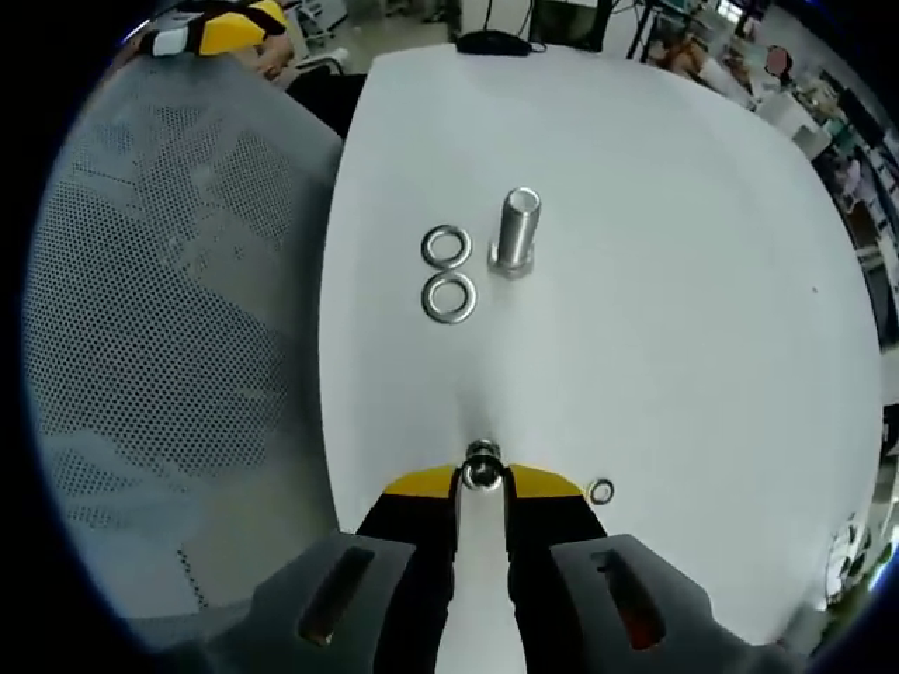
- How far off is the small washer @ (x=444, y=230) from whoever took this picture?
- 20.8 centimeters
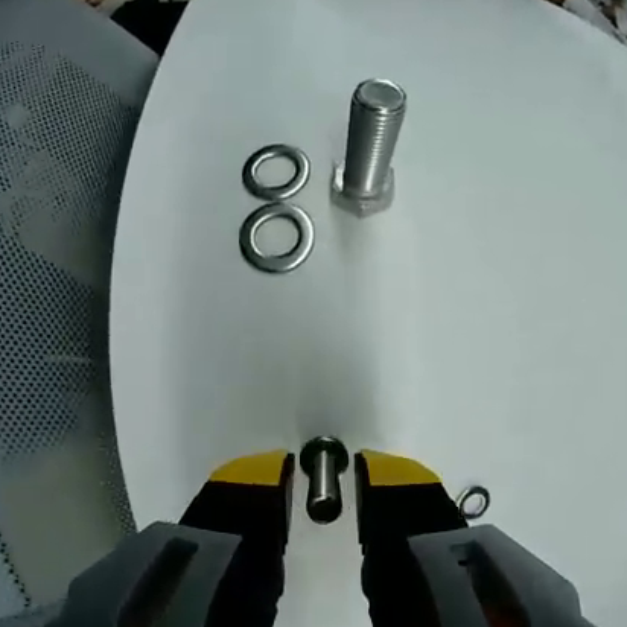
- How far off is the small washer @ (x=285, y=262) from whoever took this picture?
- 15.1 centimeters
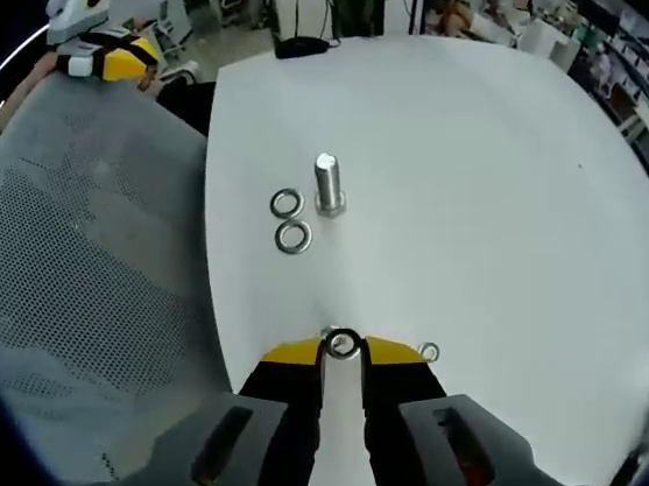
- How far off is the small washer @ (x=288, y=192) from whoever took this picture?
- 26.0 centimeters
